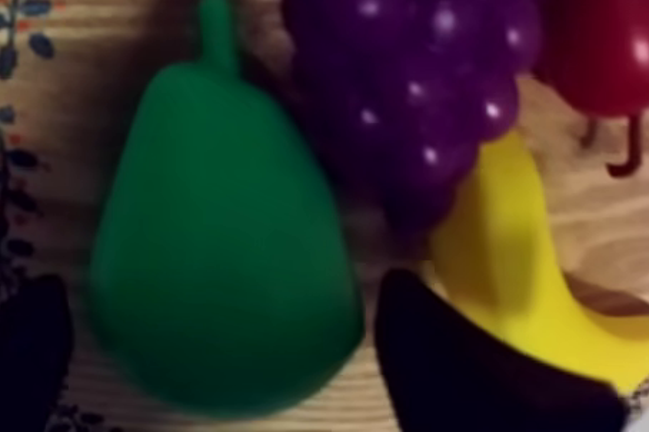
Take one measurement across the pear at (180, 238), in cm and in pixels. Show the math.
True span ≈ 5.4 cm
Opposite edges: (89, 288), (316, 164)
Apparent span = √((316 - 89)² + (288 - 164)²) = 259 px
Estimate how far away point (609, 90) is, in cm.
11.4
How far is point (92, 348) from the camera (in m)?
0.152
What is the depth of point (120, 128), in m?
0.135
